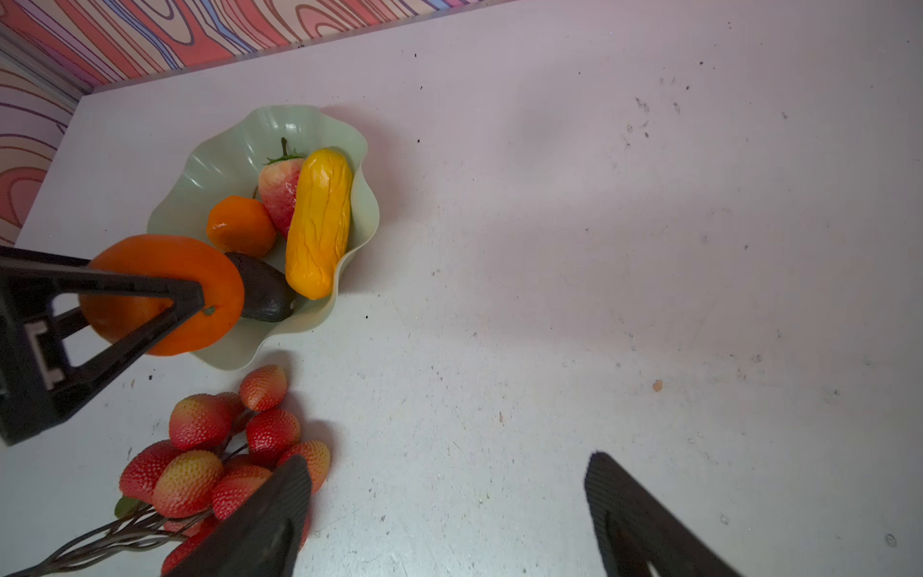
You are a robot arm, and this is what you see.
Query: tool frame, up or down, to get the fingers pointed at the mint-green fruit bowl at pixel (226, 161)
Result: up
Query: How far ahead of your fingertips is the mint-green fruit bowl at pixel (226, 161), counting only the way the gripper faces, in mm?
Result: 290
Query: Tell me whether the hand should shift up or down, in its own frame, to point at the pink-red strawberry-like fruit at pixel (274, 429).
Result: down
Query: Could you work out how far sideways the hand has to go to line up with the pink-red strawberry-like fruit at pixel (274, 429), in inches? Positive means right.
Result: -5.2
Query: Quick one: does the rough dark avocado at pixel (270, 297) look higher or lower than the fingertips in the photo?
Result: higher
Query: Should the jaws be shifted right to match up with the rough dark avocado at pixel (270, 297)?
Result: nope
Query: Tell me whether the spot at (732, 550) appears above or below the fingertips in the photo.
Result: below
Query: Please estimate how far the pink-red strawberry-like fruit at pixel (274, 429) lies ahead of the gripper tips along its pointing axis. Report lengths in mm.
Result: 119
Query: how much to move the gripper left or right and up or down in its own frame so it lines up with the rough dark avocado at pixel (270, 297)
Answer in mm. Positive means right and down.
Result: [-148, 47]
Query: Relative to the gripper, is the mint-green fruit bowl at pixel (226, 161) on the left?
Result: yep
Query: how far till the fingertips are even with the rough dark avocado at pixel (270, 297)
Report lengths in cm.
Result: 18.7
